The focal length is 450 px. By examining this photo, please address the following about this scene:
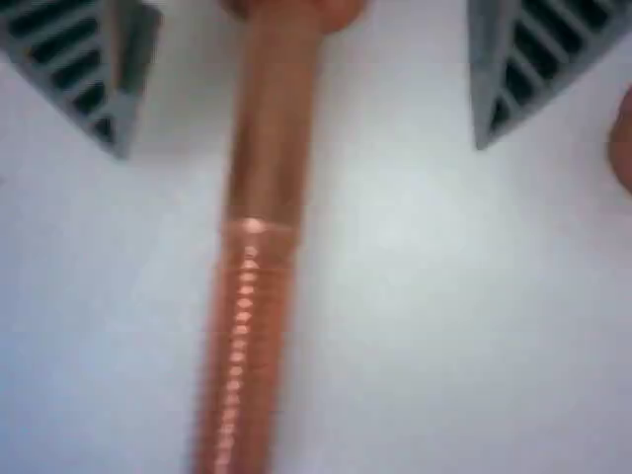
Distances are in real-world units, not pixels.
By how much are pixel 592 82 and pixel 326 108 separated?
6.4 cm

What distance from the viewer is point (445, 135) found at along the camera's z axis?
11.8cm

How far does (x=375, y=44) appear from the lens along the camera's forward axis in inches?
4.48

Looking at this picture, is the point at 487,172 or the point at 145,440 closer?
the point at 487,172

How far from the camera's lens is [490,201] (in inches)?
4.78

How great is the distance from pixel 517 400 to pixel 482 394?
11 millimetres

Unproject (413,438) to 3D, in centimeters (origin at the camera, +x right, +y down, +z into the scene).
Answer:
(3.7, 7.1, 15.5)

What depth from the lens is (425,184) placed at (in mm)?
124

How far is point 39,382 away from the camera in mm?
186

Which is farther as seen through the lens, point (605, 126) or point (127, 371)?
point (127, 371)

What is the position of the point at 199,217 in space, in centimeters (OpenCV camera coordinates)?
(-3.3, -0.4, 14.3)

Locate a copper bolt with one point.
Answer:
[259, 248]

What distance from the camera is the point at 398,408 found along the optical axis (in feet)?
0.499

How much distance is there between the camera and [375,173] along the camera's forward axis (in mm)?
125

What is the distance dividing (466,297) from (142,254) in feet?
0.344

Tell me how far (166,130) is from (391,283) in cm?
8.2

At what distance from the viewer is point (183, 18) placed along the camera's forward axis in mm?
121
